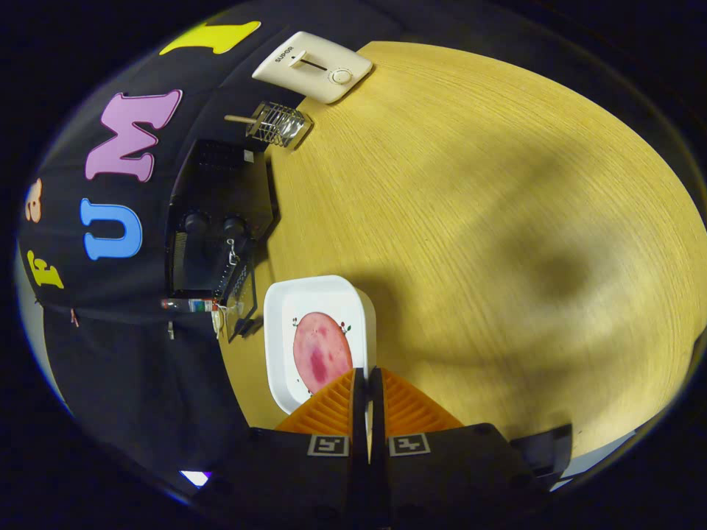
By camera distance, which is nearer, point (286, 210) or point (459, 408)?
point (459, 408)

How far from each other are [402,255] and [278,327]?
15.7 cm

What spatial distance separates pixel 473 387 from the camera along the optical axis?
15.9 cm

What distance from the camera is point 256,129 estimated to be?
363 millimetres

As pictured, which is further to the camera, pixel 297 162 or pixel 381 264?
pixel 297 162

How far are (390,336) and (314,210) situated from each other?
21.5 centimetres

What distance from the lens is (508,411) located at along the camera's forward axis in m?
0.131

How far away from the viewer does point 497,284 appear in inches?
6.03

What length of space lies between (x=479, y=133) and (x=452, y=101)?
0.061m

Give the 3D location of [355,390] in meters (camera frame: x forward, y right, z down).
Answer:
(0.112, 0.000, 0.076)

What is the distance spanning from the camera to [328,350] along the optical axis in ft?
0.604

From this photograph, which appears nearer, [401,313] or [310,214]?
[401,313]

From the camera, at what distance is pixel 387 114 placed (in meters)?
0.233

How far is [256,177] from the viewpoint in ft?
1.368

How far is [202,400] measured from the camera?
0.739 meters

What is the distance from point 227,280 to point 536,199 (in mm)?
561

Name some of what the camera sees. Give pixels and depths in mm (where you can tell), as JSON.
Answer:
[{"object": "dial", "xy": [341, 76]}, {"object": "wooden handle", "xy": [240, 119], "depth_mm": 362}, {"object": "wooden table", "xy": [482, 221], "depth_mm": 160}, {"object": "white square plate", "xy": [276, 309], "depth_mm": 249}, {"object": "black toaster oven", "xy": [217, 213], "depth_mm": 321}, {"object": "handle bar", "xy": [233, 252], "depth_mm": 406}]

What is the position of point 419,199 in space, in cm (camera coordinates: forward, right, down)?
(20.2, 5.8, -6.7)
